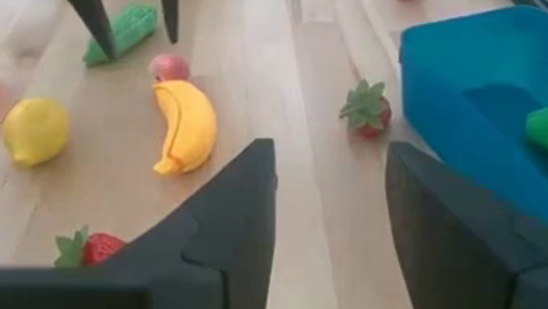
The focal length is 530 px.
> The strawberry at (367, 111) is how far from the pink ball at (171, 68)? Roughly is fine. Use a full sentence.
Between the pink ball at (171, 68) and the strawberry at (367, 111), the distance is 16 centimeters.
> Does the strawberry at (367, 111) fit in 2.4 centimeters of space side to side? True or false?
false
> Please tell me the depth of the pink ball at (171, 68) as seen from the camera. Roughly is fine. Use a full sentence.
Relative to the camera, the pink ball at (171, 68) sits at a depth of 43 centimeters.
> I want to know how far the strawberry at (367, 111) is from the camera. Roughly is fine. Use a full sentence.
From the viewpoint of this photo, the strawberry at (367, 111) is 38 centimeters away.
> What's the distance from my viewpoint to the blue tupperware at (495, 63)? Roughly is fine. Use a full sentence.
The estimated depth of the blue tupperware at (495, 63) from the camera is 43 centimeters.
